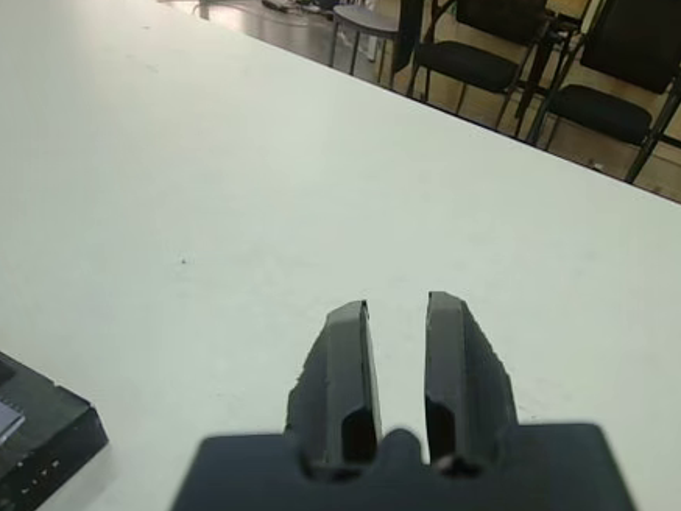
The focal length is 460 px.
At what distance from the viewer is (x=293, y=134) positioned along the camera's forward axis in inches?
19.23

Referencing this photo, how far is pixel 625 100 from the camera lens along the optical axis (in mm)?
2140

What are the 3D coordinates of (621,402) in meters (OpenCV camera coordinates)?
(0.163, 0.084, 0.241)

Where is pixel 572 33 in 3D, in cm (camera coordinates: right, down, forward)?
(106.6, -101.9, 215.7)

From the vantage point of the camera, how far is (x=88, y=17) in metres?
0.697

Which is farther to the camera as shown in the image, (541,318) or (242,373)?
(541,318)

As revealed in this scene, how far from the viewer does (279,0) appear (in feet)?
12.438

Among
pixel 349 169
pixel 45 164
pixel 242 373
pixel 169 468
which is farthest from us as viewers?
pixel 349 169

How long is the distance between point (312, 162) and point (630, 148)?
2.360 m

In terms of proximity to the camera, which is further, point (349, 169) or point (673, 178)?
point (673, 178)

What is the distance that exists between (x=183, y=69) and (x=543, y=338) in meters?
0.508

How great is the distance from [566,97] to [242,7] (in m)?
2.465

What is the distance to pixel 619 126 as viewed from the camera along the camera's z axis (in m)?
1.990

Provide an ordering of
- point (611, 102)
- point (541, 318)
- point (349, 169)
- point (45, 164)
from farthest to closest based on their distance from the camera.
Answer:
point (611, 102) > point (349, 169) > point (45, 164) > point (541, 318)

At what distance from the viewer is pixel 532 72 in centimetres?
223.9

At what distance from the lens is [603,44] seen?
6.977 feet

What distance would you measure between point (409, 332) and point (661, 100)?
2454 mm

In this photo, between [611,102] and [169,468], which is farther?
[611,102]

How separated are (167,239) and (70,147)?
141mm

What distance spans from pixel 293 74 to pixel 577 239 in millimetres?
422

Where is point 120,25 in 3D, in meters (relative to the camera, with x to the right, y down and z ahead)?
(-0.279, -0.292, 0.692)

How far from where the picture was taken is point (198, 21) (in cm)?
77.9

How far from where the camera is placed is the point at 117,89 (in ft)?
1.684
